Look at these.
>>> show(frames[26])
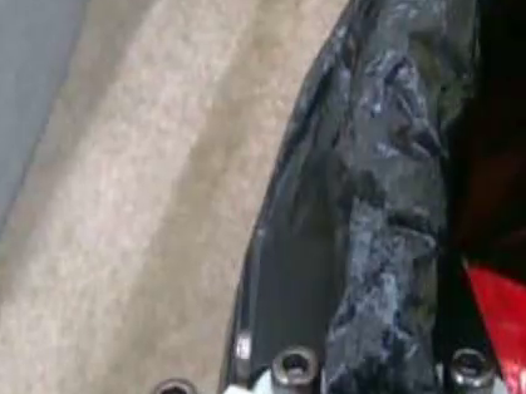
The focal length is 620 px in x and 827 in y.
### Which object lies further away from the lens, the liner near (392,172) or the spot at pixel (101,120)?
spot at pixel (101,120)

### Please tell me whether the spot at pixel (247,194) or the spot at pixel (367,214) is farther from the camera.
spot at pixel (247,194)

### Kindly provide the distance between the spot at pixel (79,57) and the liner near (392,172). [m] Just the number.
0.592

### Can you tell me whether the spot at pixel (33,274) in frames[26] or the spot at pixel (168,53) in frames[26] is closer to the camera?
spot at pixel (33,274) in frames[26]

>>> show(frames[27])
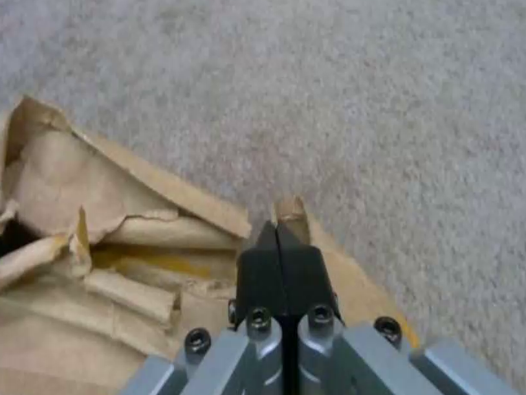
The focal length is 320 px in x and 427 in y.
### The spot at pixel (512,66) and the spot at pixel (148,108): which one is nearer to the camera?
spot at pixel (148,108)

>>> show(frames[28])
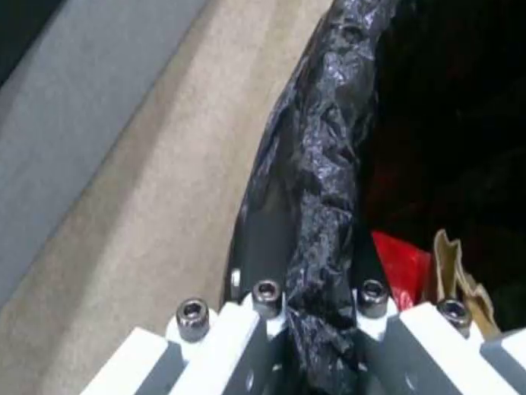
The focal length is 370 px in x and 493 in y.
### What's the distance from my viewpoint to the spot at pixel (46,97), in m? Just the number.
0.434

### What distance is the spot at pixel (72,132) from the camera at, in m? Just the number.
0.487

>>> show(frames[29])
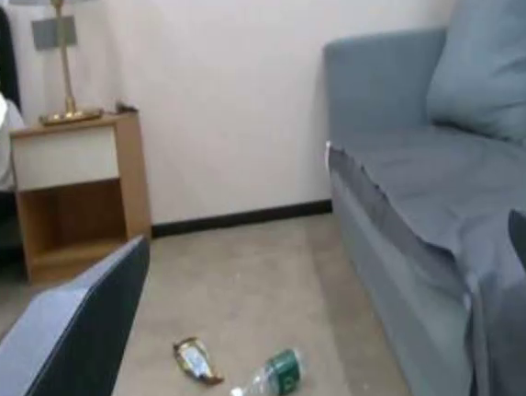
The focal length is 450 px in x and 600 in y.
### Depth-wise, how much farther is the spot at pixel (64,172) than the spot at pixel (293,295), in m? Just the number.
0.311

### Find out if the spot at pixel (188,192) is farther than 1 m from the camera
yep

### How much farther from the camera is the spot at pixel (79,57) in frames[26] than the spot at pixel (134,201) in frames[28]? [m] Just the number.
0.121

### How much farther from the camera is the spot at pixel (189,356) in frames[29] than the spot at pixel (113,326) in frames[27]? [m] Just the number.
1.019

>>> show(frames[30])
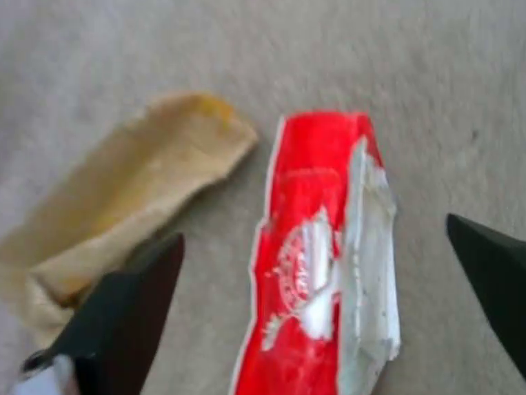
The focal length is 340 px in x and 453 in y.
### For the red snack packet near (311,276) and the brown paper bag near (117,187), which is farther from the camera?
brown paper bag

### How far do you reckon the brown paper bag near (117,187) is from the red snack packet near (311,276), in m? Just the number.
0.136

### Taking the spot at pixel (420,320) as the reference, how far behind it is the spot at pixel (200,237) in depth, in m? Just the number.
0.060

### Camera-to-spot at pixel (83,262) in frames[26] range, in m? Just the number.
0.538

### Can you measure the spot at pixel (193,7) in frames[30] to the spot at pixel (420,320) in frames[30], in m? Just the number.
0.290

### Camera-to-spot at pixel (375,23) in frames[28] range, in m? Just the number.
0.125

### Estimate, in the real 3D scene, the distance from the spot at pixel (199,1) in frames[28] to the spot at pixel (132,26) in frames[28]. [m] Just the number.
0.172

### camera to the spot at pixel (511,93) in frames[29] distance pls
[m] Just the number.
1.217

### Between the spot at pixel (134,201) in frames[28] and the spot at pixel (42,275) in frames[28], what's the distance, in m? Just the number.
0.138

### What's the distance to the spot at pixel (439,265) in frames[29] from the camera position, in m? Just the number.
0.623

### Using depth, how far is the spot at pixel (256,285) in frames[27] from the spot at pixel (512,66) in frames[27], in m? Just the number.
0.251

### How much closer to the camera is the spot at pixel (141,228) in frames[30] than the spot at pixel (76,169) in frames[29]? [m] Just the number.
1.478

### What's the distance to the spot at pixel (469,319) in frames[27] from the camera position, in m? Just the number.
0.155

